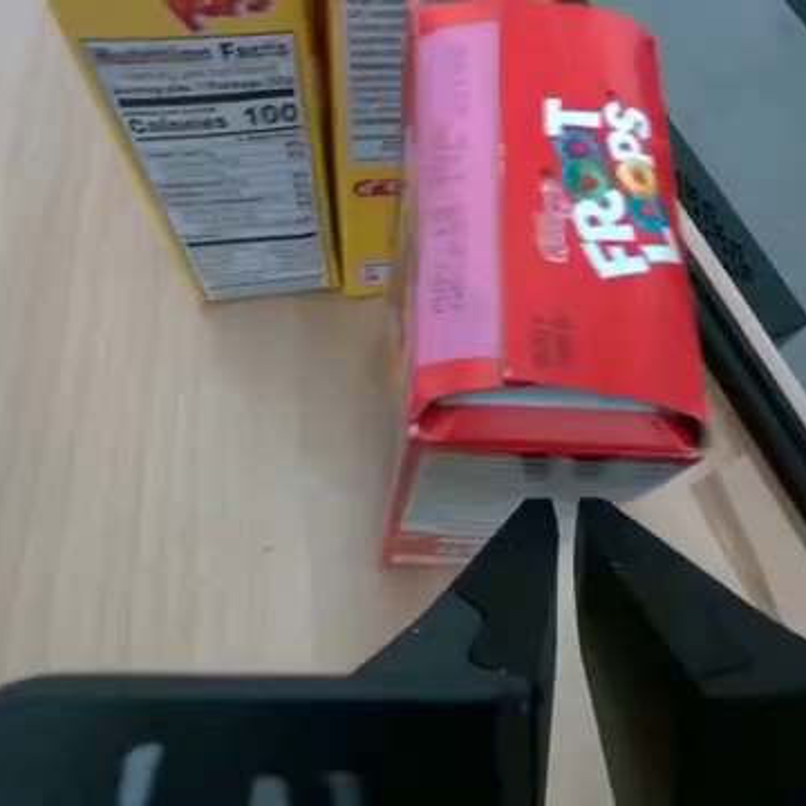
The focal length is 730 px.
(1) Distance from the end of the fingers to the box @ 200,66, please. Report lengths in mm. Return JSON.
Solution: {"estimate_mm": 106}
